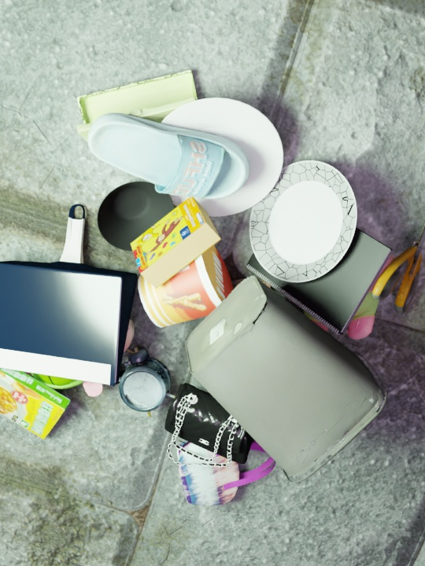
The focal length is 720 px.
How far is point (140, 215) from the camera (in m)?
1.128
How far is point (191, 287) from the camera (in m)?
1.103
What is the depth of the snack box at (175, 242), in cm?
111.9
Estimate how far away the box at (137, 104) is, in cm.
111.3
